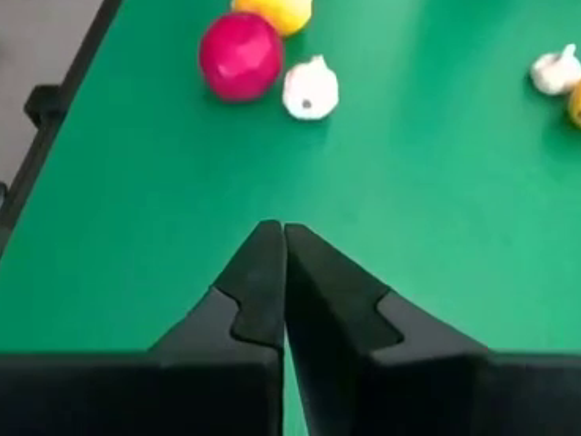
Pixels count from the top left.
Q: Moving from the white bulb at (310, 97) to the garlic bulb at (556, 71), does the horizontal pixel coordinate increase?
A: yes
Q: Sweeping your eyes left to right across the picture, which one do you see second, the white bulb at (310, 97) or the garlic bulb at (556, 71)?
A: the garlic bulb
